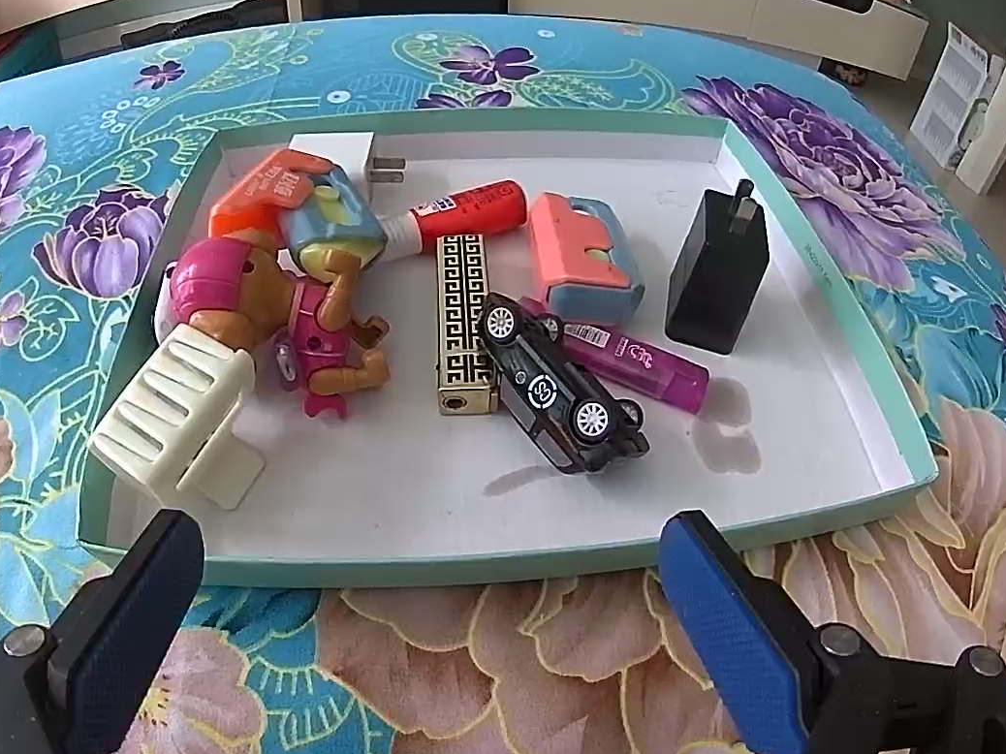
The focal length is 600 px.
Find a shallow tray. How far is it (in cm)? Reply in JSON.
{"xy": [808, 440], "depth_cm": 19.5}
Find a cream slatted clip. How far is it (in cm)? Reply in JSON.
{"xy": [168, 436], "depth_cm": 15.4}
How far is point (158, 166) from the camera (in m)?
0.32
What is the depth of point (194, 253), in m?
0.18
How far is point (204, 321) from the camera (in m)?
0.18
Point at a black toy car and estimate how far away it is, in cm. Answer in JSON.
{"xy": [561, 405], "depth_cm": 17.5}
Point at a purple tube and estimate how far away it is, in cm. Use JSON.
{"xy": [669, 379], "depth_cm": 20.3}
